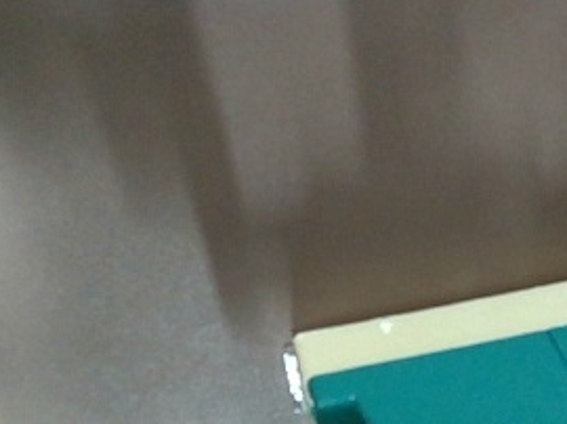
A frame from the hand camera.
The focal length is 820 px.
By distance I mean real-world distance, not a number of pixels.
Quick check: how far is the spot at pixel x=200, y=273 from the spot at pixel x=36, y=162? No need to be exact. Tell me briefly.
About 37 mm, straight-line.
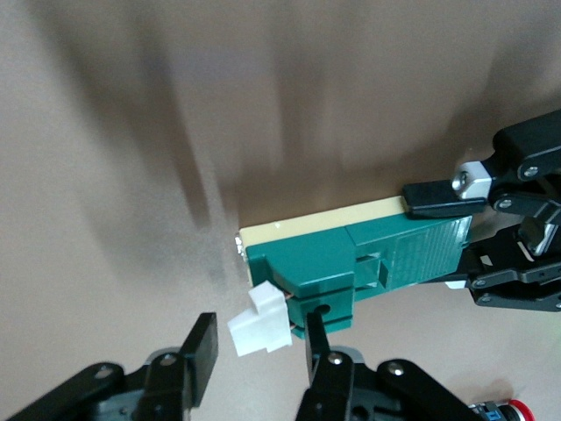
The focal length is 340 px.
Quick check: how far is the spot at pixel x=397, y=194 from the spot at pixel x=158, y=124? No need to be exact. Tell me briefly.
About 129 mm, straight-line.
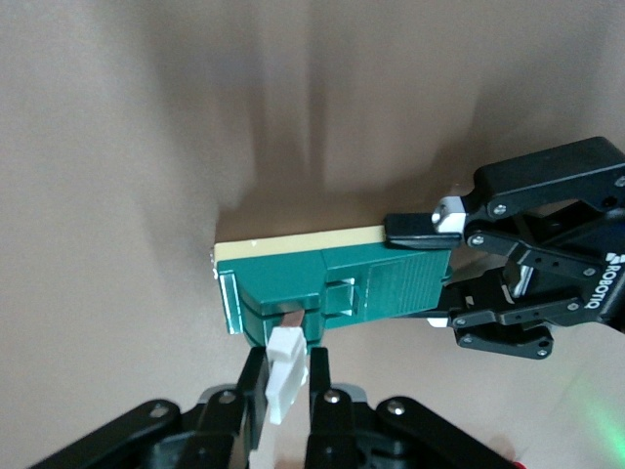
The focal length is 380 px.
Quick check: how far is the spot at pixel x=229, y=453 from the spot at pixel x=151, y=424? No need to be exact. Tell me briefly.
About 30 mm, straight-line.
